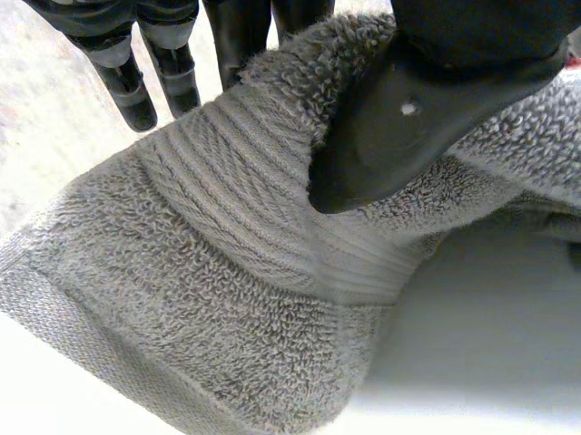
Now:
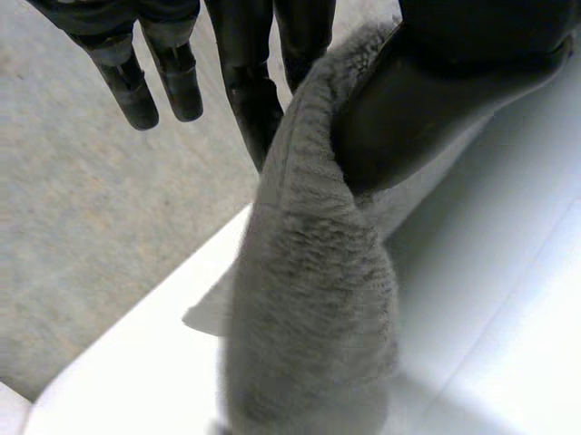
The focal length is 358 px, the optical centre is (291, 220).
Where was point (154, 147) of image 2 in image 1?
[12, 142]
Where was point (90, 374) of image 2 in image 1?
out of view
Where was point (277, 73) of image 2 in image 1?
hidden
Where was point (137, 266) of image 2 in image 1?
out of view
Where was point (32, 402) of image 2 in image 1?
out of view
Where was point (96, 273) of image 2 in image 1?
out of view
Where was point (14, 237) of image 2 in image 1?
out of view
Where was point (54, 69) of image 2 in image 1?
out of view
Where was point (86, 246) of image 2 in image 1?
out of view
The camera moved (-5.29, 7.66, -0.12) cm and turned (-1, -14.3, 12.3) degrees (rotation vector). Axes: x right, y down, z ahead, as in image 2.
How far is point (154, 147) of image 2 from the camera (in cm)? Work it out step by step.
In image 1: (12, 142)
Lens distortion: small
Without the rotation = (12, 142) rotated by (1, 14.3, -12.3) degrees = (125, 191)
Parallax in y = 191 − 147 = 44 px
Pixels from centre = 191 − 220 = -29 px
Depth = (focal length × move down − pixels from centre × move ahead) ÷ parallax = (358 × 7.66 − (-29) × (-0.12)) ÷ 44 = (2742.28 − 3.48) ÷ 44 = 2738.8 ÷ 44 = 62.2 cm
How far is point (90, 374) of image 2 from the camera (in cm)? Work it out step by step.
In image 1: out of view, so can't triangulate
Estimated depth ≈ 49.2 cm
